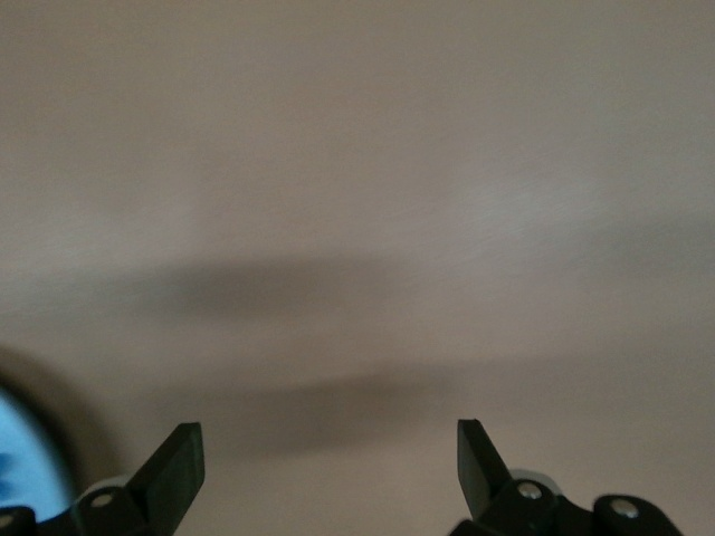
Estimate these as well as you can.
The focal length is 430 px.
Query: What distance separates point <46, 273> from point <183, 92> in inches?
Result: Straight-line distance, point <46, 273> to point <183, 92>: 4.7 inches.
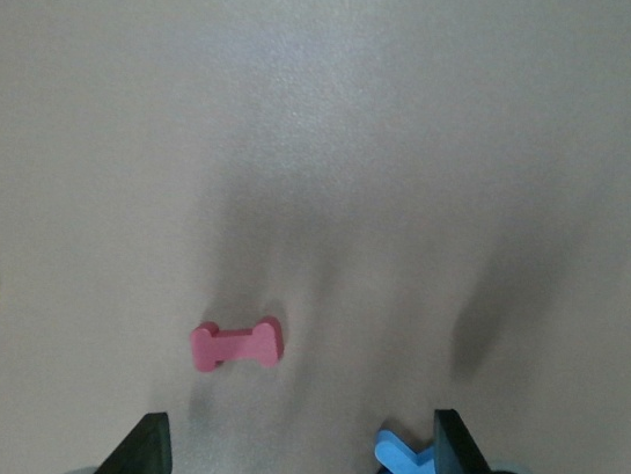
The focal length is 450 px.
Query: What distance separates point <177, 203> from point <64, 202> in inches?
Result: Straight-line distance, point <177, 203> to point <64, 202>: 1.7 inches.
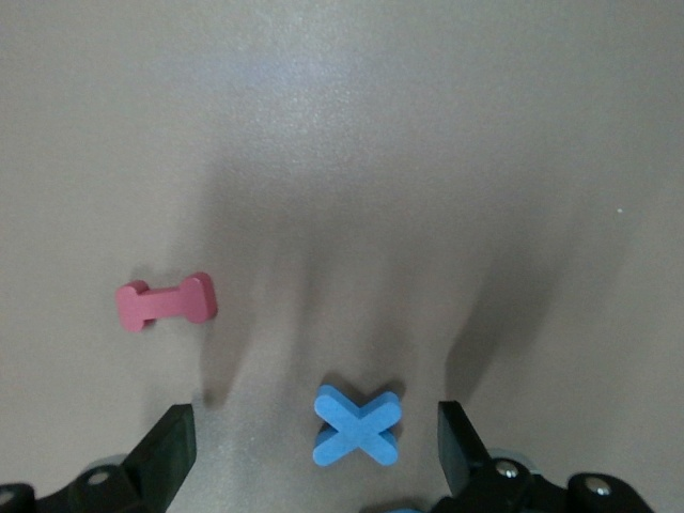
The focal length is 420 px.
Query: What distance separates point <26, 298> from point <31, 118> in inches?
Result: Straight-line distance, point <26, 298> to point <31, 118>: 2.5 inches.
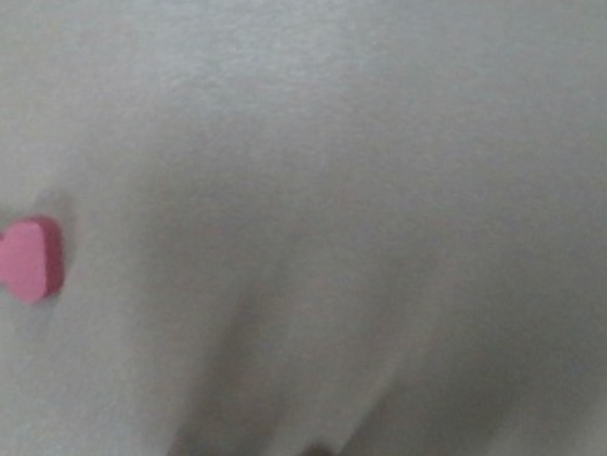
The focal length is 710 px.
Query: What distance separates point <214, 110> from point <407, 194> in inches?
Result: Straight-line distance, point <214, 110> to point <407, 194>: 1.7 inches.
